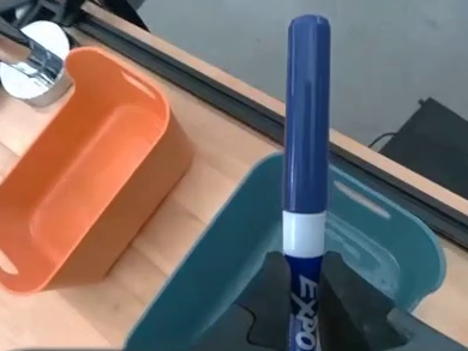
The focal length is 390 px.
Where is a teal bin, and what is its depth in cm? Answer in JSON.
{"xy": [384, 241], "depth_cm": 30.3}
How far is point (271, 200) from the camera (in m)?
0.318
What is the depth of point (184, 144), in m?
0.359
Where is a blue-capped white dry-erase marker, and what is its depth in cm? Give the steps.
Position in the image: (305, 181)
Edges: (283, 222), (324, 224)
Span in the image = sqrt((324 - 283)^2 + (224 - 222)^2) = 41 px
Actual span: about 1.1 cm
Distance = focal length * actual span / span in the image = 390 * 1.1 / 41 = 10.5 cm
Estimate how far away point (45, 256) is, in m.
0.389
